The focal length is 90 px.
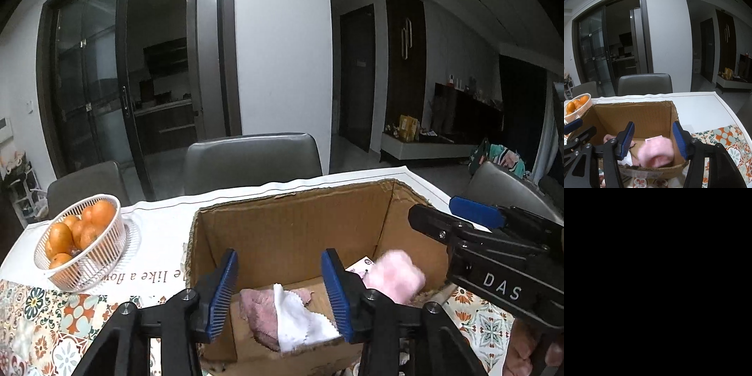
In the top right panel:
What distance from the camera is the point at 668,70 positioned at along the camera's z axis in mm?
1274

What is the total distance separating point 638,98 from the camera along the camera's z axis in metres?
0.50

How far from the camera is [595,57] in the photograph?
123.7 centimetres

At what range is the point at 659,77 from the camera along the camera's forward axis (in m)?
0.54

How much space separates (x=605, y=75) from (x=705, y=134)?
1710 mm

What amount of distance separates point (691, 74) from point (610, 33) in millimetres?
3361

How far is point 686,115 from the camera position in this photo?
0.36 meters

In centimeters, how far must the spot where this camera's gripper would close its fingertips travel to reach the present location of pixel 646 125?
12.0

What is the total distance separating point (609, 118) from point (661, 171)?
0.690ft

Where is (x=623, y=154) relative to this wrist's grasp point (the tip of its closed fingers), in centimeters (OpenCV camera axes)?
(-2.4, 0.9, -6.6)

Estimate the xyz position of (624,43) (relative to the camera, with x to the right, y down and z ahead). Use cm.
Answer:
(-122.5, -195.1, 285.2)

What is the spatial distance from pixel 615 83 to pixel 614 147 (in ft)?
5.46

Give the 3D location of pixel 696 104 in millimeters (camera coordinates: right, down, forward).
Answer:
(196, 52, 421)

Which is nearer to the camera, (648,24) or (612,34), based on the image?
(648,24)

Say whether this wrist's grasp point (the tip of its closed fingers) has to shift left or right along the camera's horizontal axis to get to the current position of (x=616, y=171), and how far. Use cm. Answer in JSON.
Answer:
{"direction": "left", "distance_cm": 2.1}

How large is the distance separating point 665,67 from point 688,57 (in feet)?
1.20

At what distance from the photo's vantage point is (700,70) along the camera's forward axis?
3.12 m

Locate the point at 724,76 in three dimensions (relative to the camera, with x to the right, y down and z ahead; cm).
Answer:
(166.0, -44.8, 173.4)

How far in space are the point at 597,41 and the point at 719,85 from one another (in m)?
2.93

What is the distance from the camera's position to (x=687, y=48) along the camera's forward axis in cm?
110.2

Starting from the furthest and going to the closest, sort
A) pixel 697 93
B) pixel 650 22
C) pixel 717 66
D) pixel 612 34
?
pixel 612 34, pixel 717 66, pixel 650 22, pixel 697 93

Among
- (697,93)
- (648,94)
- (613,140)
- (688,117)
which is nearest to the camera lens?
(613,140)

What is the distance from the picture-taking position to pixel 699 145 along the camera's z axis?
65 mm

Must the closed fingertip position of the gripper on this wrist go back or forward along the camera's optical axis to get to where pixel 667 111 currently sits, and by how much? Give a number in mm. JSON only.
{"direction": "forward", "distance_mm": 83}

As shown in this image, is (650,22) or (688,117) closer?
(688,117)

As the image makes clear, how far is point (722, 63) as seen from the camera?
1792 mm

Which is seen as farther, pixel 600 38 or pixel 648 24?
pixel 600 38
